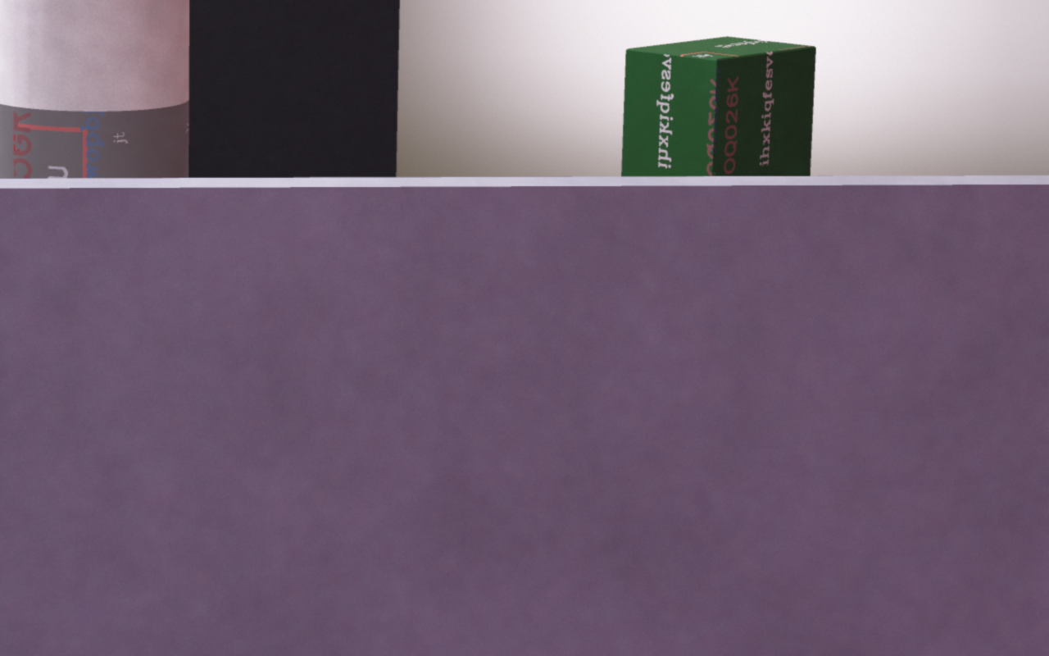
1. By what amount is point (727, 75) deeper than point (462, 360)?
520 mm
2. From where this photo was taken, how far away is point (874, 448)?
1128 mm
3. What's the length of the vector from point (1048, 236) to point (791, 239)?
96 mm
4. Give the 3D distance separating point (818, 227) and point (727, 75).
513 mm
